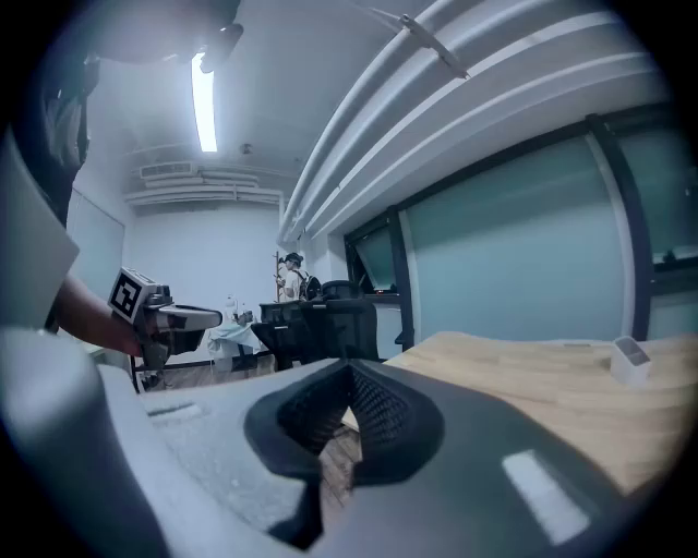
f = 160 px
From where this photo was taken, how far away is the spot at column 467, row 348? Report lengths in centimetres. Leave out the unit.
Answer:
61.2
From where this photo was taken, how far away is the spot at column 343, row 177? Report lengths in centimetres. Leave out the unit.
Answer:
126.9
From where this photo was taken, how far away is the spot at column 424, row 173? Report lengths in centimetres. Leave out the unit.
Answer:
100.3
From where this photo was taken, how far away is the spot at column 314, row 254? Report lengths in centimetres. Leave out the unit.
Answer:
260.3
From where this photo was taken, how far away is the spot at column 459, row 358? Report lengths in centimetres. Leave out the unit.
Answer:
55.3
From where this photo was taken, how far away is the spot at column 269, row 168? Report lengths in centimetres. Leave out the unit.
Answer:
234.1
